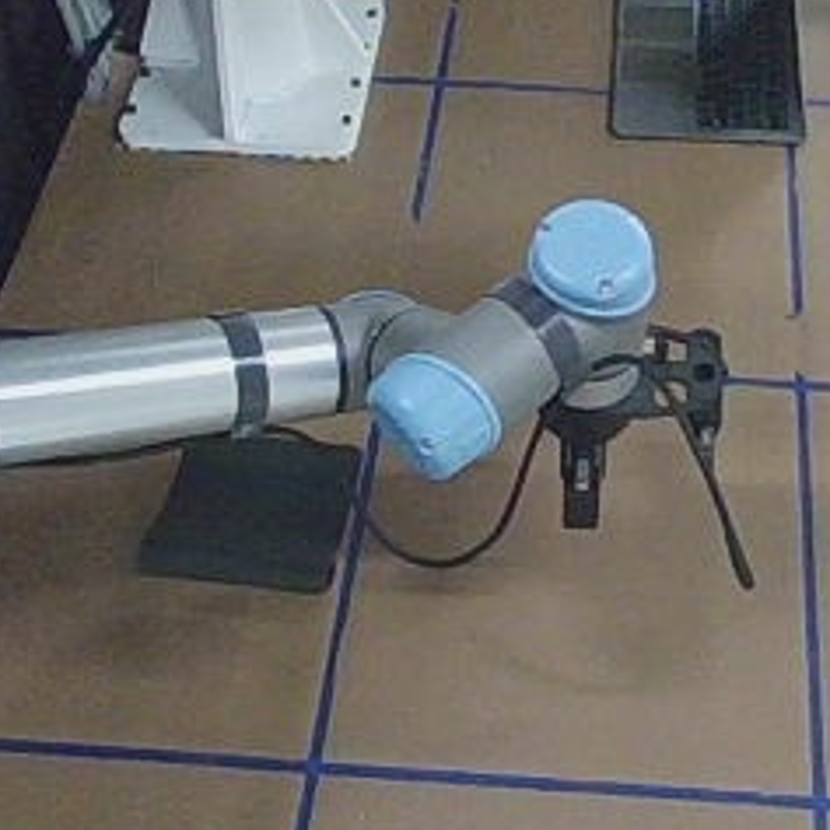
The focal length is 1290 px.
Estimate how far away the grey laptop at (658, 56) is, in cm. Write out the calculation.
Edge pixels: (614, 56), (702, 56)
True span ≈ 10.1 cm
Span in pixels = 702 − 614 = 88 px
Depth = focal length × true span / span in pixels = 1290 × 10.1 / 88 = 148.1 cm
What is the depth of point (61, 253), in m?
1.332
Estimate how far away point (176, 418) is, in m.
0.804
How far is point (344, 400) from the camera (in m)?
0.861
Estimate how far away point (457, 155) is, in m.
1.411
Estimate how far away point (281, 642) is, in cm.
108.5
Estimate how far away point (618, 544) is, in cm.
113.5
